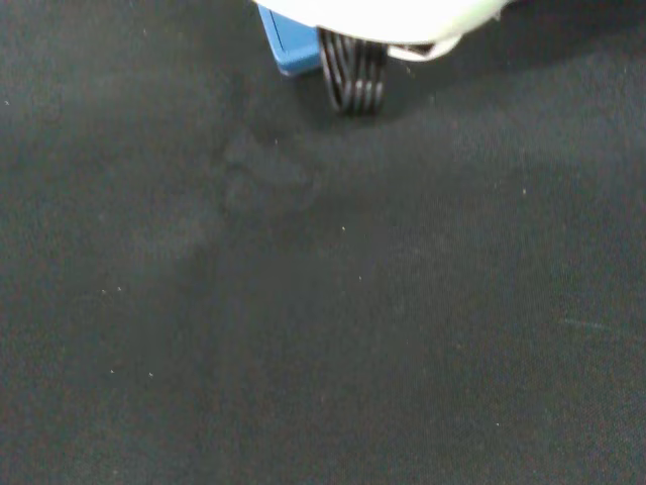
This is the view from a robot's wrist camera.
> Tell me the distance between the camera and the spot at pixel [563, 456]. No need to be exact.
19 centimetres
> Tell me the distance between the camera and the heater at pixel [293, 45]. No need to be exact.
24 centimetres
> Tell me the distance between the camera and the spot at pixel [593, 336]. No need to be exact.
20 centimetres
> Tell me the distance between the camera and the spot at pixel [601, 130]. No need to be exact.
22 centimetres
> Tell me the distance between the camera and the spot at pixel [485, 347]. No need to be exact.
20 centimetres
